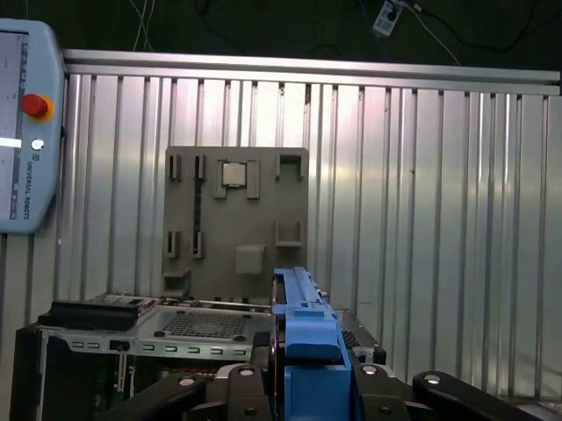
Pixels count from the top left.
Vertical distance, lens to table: 20.3 inches
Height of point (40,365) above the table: 6.8 inches
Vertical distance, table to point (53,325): 6.3 inches
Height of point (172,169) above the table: 1.1 inches
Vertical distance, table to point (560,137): 0.0 inches
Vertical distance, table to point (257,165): 0.6 inches
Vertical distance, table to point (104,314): 5.8 inches
